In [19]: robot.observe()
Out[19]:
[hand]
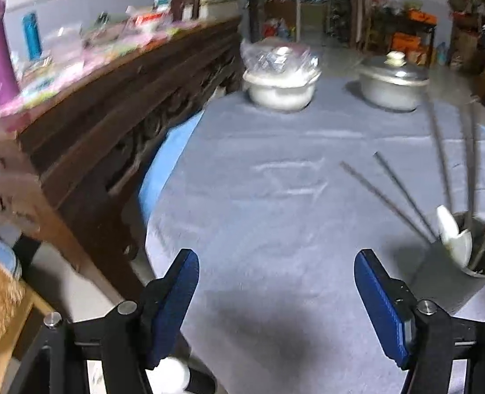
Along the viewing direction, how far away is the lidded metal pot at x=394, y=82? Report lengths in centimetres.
53.8
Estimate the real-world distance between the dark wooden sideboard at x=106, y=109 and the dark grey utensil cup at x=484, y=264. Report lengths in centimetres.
51.3
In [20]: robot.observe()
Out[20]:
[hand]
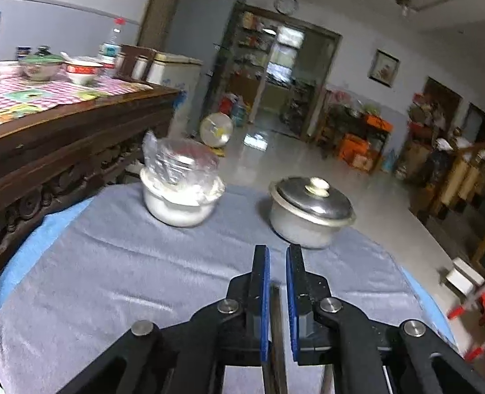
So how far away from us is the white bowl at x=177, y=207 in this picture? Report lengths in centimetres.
52.7
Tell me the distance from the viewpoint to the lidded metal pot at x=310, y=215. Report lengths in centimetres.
56.5
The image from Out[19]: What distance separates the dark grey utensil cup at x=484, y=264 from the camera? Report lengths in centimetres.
18.6
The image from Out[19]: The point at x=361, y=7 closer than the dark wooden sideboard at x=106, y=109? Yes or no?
no
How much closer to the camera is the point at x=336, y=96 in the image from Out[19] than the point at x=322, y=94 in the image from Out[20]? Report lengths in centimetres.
366.4
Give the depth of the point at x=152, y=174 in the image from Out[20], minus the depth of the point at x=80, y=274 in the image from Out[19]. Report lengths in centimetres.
10.9
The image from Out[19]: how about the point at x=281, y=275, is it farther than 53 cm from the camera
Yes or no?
no
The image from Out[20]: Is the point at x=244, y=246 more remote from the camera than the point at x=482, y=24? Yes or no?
no
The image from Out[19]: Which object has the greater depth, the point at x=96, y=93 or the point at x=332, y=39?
point at x=332, y=39
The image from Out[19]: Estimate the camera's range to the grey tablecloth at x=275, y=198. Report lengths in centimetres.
40.1
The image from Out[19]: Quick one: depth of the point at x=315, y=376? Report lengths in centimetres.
21.3
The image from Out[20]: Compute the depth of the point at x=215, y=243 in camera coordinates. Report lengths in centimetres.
55.3
